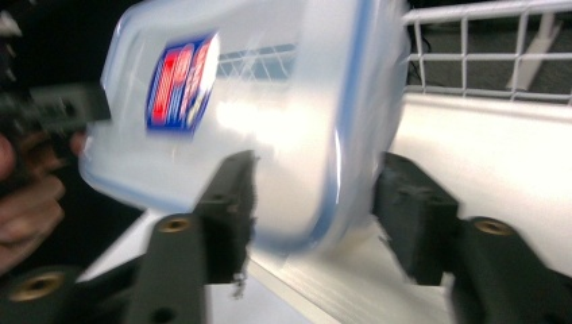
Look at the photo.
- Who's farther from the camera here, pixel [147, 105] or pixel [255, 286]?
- pixel [255, 286]
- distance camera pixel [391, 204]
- about 9 centimetres
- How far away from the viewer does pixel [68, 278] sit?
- about 5 centimetres
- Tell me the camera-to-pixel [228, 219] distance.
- about 7 centimetres
